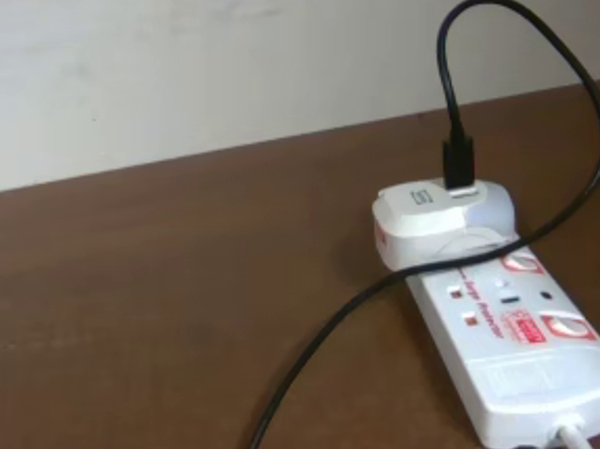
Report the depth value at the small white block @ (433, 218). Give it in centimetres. Maybe 37.2 cm.
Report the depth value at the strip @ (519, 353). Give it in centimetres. Maybe 32.2 cm.
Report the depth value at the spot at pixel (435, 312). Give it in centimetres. Maybe 35.6 cm.
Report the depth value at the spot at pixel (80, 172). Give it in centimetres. Maybe 61.1 cm.
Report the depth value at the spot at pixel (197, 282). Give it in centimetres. Maybe 44.0 cm.
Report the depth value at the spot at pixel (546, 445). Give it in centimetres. Maybe 30.4 cm.
